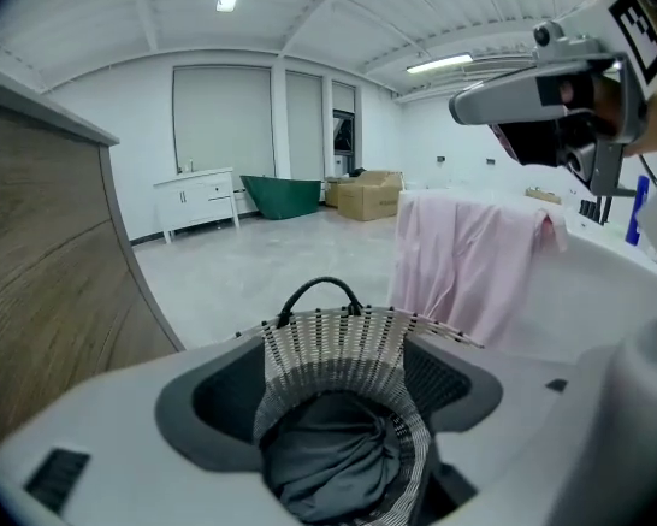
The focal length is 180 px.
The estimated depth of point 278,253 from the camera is 1.52 meters.
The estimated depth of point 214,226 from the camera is 2.43 meters.
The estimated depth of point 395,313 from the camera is 0.30 meters.
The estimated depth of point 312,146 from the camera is 3.01 meters.
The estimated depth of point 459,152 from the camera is 2.98 meters.
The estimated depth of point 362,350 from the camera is 0.35 meters.
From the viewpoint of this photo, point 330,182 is 2.93 meters away.
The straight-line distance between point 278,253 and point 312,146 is 2.57 meters.
